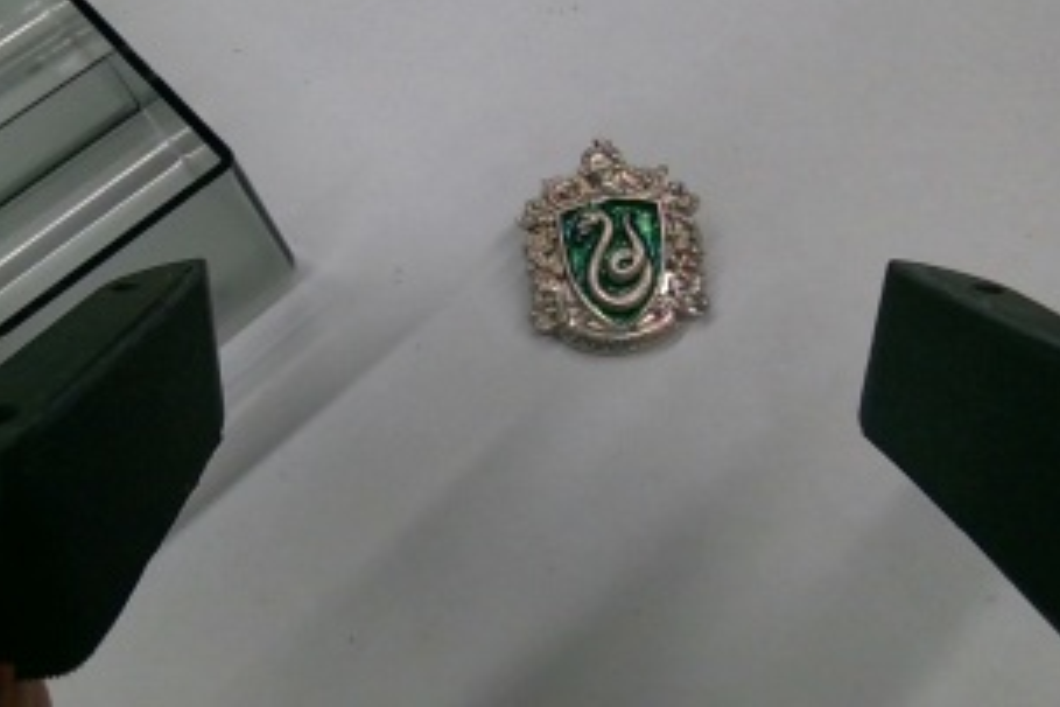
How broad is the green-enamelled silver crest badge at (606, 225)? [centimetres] approximately 3.2 centimeters
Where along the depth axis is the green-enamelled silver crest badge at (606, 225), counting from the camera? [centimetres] approximately 14.3 centimeters
